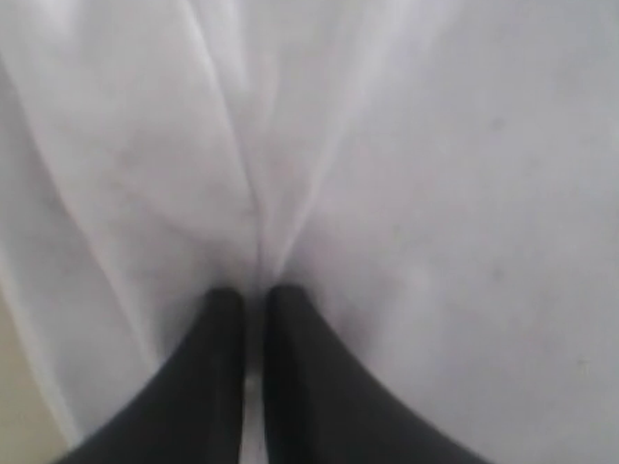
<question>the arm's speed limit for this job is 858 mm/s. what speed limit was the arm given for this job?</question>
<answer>the arm's speed limit is 858 mm/s.</answer>
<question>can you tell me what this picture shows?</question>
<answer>a close-up of two dark gripper fingertips against some creased, whitish cloth, with a bit of a tan surface at the lower left.</answer>
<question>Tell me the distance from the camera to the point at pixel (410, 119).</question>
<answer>135 mm.</answer>
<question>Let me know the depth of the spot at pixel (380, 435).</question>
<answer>79 mm.</answer>
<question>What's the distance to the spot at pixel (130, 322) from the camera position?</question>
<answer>129 mm.</answer>
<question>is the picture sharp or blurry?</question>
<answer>pretty blurry</answer>
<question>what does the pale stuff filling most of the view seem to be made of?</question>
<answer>soft fabric</answer>
